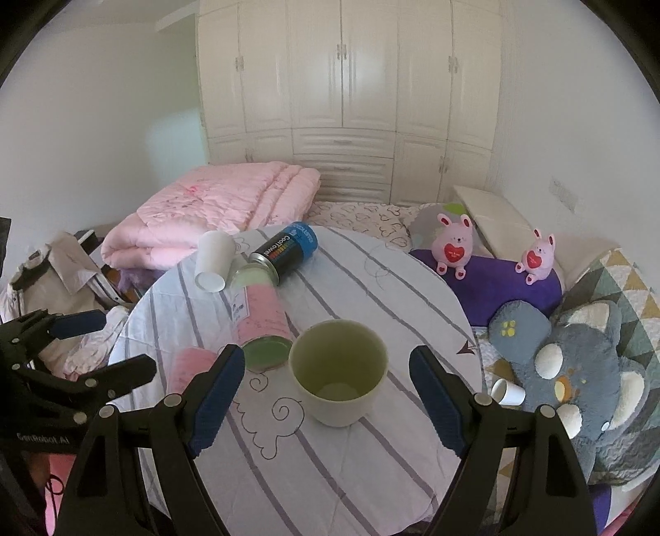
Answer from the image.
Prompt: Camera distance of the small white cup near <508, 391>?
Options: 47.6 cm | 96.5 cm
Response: 47.6 cm

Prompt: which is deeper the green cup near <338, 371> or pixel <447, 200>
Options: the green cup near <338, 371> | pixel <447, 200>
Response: pixel <447, 200>

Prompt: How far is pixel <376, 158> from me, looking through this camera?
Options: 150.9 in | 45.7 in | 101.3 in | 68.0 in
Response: 68.0 in

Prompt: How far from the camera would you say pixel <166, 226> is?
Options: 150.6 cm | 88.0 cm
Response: 88.0 cm

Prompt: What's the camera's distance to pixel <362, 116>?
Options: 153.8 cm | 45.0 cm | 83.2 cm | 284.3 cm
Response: 153.8 cm

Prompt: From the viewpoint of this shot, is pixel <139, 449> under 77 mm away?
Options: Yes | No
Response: No

